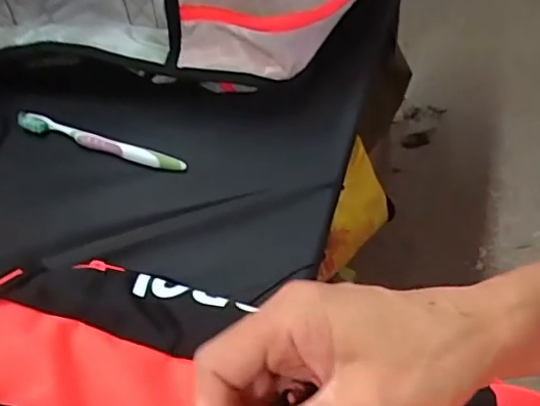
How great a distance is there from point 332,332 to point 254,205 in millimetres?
258

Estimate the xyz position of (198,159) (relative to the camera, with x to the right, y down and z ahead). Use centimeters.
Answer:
(-6.4, -3.9, 52.7)

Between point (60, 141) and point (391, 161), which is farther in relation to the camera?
point (391, 161)

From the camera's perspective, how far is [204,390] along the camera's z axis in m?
0.228

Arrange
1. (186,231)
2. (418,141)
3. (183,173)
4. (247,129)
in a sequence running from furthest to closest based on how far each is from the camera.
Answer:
1. (418,141)
2. (247,129)
3. (183,173)
4. (186,231)

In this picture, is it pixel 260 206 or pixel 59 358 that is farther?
pixel 260 206

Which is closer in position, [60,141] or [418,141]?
[60,141]

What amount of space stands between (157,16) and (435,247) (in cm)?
113.9

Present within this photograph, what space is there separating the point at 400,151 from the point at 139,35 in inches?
45.89

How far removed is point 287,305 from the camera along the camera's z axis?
23.3cm

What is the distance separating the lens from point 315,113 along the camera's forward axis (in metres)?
0.610

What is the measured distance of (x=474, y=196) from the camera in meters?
1.594

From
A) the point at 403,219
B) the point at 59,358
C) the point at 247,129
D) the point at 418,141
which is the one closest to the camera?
the point at 59,358

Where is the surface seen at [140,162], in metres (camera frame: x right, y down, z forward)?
(-0.117, -0.037, 0.528)

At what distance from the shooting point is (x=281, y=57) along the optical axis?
53.0 cm

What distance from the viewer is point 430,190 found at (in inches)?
61.87

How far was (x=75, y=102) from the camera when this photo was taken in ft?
2.027

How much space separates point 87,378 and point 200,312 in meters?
0.078

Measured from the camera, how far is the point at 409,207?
1.506 m

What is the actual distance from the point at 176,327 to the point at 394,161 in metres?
1.275

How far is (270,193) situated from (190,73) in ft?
0.515

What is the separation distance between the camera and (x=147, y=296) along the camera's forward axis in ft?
1.289

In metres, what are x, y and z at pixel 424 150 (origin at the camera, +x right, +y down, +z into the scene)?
(0.438, -0.148, 1.672)
